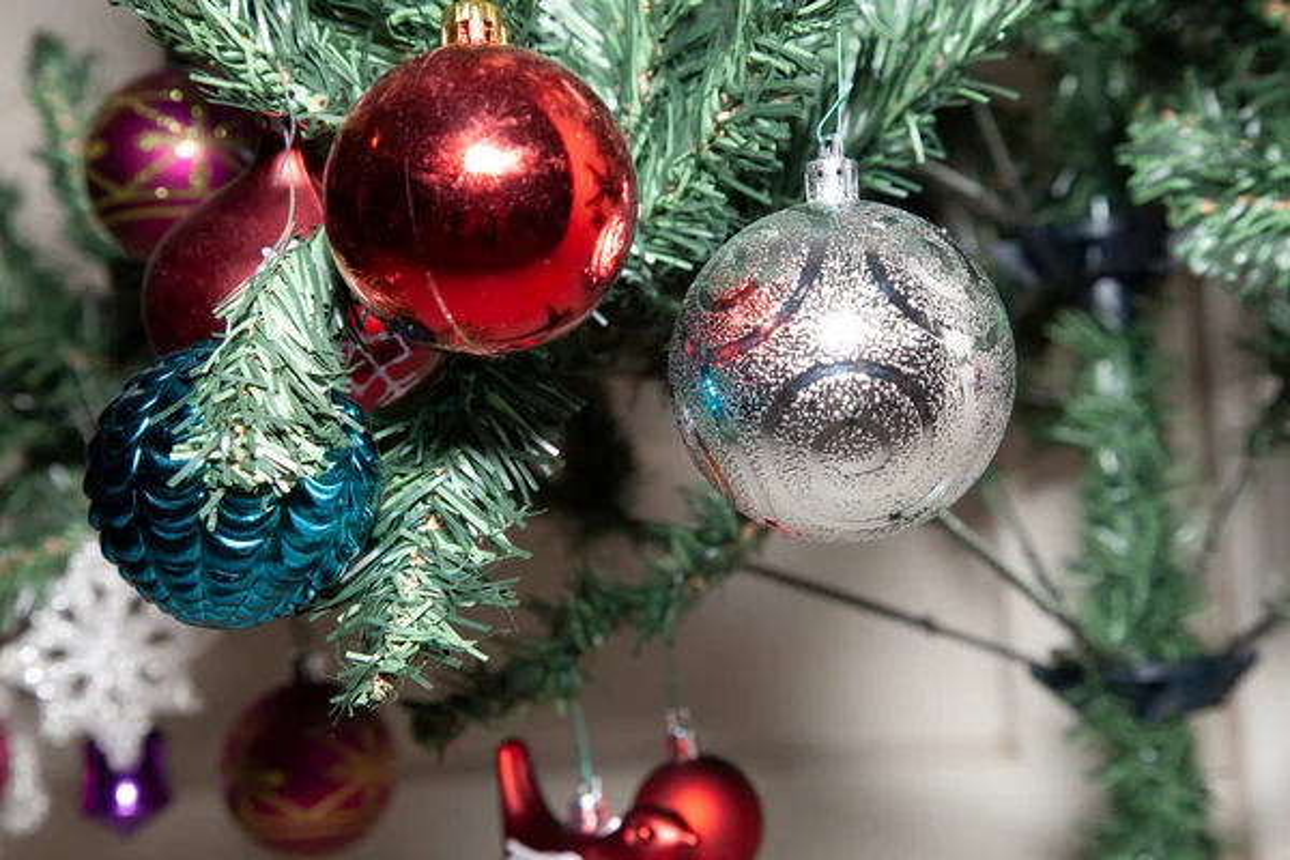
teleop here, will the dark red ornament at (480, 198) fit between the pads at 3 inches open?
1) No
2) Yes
2
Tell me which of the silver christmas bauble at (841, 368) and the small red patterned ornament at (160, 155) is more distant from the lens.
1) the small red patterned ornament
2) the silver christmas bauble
1
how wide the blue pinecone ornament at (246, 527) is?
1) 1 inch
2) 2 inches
2
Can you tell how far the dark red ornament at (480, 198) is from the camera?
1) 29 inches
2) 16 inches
2
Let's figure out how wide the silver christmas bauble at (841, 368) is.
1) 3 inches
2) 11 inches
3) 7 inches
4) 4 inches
1
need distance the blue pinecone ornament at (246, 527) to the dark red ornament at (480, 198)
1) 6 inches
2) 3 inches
2
